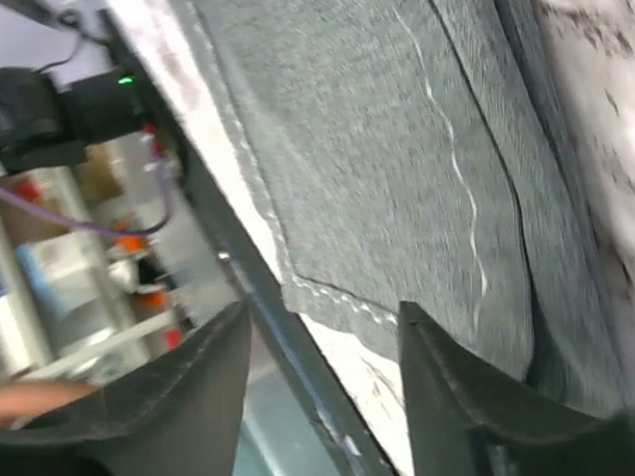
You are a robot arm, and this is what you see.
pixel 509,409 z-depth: 7.5 cm
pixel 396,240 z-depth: 21.6 cm
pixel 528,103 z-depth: 12.7 cm
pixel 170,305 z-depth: 102.7 cm
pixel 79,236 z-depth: 236.8 cm
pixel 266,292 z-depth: 46.1 cm
